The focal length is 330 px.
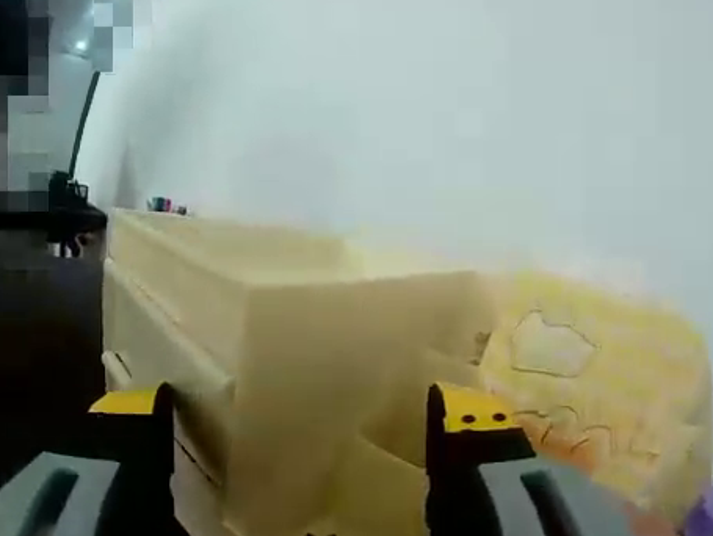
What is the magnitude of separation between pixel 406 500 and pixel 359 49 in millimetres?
474

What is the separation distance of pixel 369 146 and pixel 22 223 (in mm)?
1171

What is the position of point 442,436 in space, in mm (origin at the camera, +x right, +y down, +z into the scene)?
(25, 47, 82)

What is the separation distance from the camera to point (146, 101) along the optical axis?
0.80 metres

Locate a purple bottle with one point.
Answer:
[702,511]

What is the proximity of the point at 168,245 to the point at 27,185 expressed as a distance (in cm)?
136.7

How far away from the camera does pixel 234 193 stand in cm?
51.7

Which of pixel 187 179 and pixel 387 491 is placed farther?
pixel 187 179

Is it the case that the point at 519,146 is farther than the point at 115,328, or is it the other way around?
the point at 519,146

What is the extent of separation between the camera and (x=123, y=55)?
3.669 ft

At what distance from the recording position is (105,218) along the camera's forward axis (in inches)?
37.80

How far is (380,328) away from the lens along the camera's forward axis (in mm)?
131

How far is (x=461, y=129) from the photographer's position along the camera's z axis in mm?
314

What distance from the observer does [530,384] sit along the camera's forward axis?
12.1 centimetres

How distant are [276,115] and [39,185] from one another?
42.82 inches

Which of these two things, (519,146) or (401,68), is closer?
(519,146)

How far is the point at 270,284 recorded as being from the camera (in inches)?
3.25

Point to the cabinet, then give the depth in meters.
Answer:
[260,331], 0.083 meters

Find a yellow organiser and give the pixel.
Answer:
(589, 362)

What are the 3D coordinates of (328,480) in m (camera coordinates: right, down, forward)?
(-0.009, 0.102, 0.135)
